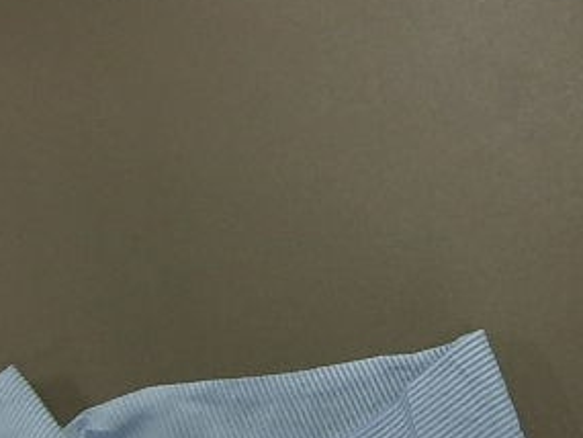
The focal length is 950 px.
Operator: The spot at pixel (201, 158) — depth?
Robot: About 46.0 cm
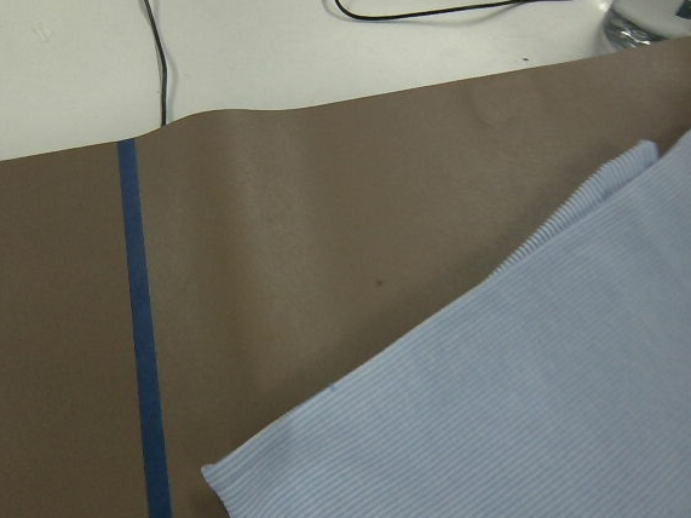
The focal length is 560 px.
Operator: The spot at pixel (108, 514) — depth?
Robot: About 24.2 cm
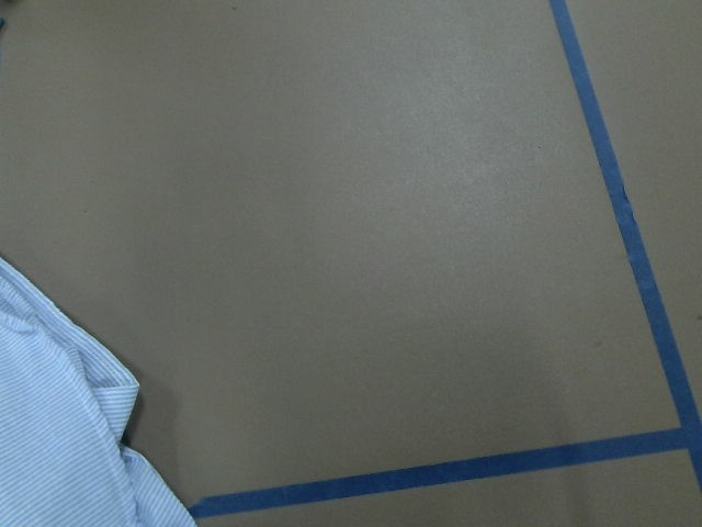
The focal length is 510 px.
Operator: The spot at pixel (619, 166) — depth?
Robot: About 29.4 cm
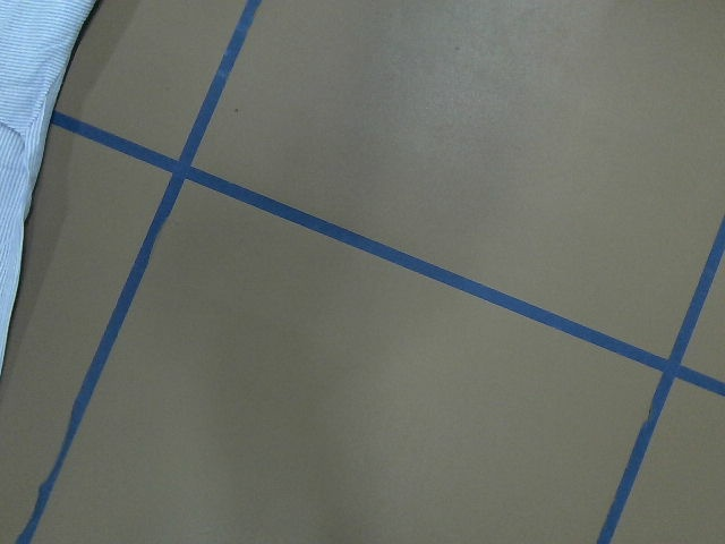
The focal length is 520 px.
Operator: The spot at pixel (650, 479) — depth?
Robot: About 39.5 cm
